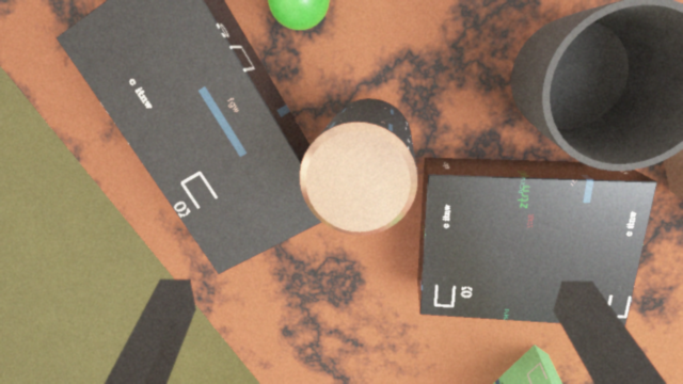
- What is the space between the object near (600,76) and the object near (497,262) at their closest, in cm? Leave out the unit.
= 1.9
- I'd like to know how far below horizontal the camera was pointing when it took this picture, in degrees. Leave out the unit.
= 71
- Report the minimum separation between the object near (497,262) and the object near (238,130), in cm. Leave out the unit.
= 6.7
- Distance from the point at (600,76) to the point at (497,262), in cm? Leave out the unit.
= 15.4
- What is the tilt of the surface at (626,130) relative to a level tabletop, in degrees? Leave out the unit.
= 87
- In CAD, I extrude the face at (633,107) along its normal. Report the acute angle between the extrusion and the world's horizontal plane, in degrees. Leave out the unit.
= 3
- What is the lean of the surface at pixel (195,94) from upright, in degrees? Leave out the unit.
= 90
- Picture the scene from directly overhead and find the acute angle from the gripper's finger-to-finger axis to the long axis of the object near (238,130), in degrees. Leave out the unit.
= 60
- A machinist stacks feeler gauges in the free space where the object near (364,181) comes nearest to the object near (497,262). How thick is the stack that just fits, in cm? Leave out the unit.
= 1.3
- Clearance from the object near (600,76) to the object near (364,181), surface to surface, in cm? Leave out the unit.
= 7.5
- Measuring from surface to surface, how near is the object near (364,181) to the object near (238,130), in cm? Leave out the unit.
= 1.2
